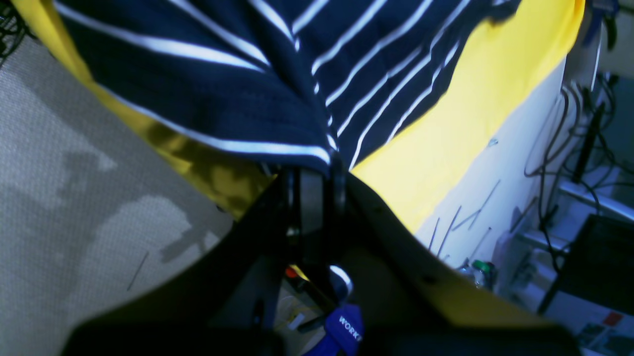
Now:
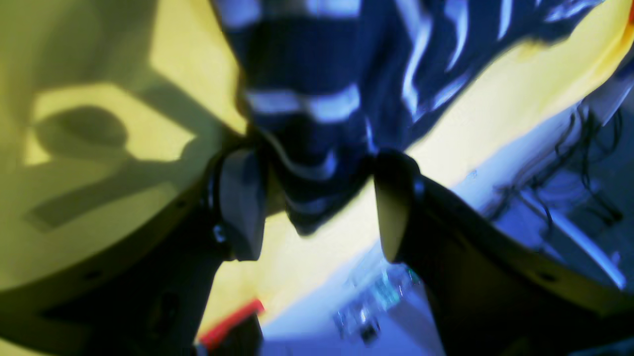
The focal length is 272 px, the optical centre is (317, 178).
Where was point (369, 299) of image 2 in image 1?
hidden
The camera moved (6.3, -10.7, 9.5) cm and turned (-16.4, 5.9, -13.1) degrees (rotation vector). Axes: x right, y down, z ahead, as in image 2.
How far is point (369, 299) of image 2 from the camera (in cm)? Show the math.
Same point in image 1: hidden, so can't triangulate
Depth ≈ 55.0 cm
